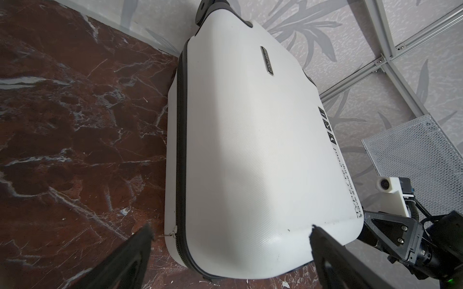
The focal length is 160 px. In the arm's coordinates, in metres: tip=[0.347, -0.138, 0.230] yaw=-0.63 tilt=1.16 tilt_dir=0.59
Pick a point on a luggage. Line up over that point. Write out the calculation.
Luggage: at (258, 178)
Spot straight below the gripper: (138, 249)
Gap right in the picture ≈ 0.042 m
Gap up in the picture ≈ 0.047 m
Picture right, in the arm's axes = (cos(yaw), sin(yaw)) = (cos(-0.63), sin(-0.63)) = (0.808, -0.589)
Picture up, in the arm's axes = (-sin(yaw), cos(yaw)) = (0.589, 0.808)
Move = gap right × picture right + gap up × picture up = 0.042 × (0.808, -0.589) + 0.047 × (0.589, 0.808) = (0.062, 0.013) m
Target = tip + move = (0.347, -0.138) + (0.062, 0.013) = (0.409, -0.125) m
Distance to move = √(0.062² + 0.013²) = 0.063 m
Lined up to begin with (within 0.02 m)? 0.063 ≥ 0.02, so no
